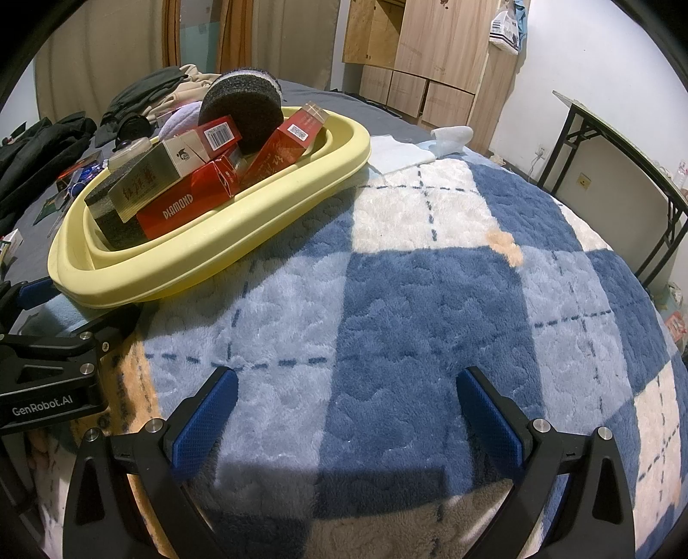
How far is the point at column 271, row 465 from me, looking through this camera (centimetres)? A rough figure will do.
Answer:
Roughly 9 centimetres.
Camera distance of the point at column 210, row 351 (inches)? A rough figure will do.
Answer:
It's 4 inches away.
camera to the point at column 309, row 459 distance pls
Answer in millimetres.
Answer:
That's 89 millimetres.
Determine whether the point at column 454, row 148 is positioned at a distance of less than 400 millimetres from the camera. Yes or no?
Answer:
yes
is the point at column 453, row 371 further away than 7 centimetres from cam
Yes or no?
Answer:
yes
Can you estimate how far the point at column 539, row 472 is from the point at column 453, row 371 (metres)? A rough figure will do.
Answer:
~0.07 metres
